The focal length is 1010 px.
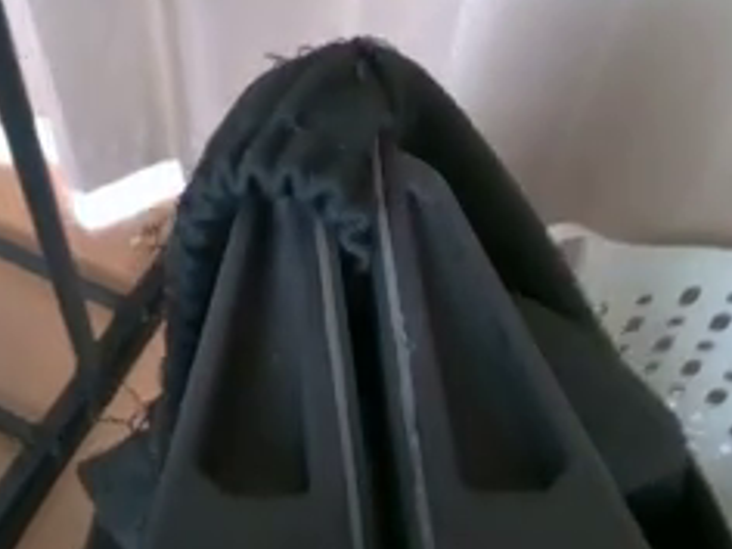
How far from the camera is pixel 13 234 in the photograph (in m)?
1.10

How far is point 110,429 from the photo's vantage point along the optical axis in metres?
0.97

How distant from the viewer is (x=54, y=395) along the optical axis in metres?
1.00

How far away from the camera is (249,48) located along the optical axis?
835mm

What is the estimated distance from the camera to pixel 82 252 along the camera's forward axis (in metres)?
1.09

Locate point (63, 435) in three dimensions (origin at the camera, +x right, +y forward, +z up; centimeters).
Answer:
(-28.8, 95.0, -15.3)

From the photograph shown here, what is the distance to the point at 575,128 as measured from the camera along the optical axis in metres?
0.77

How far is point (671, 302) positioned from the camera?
0.79 meters

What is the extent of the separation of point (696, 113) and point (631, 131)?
62mm

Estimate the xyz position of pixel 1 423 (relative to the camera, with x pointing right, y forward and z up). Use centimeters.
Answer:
(-35.3, 96.2, -14.5)

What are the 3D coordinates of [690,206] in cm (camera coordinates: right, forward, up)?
(23.0, 75.1, 5.0)

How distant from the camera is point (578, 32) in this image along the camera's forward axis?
691mm

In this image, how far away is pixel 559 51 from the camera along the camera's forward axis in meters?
0.71
